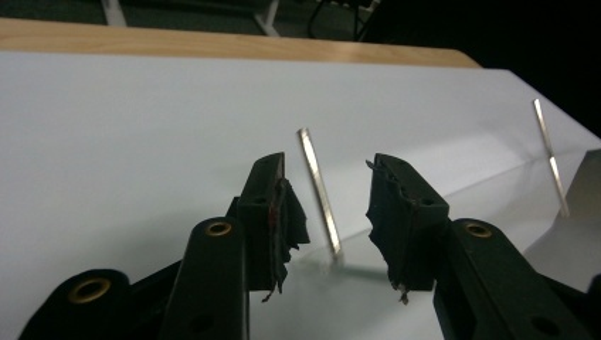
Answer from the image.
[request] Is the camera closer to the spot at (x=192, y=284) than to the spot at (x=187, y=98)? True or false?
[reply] true
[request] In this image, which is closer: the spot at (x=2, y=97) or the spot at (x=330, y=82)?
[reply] the spot at (x=2, y=97)
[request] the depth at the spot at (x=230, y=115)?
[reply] approx. 219 millimeters
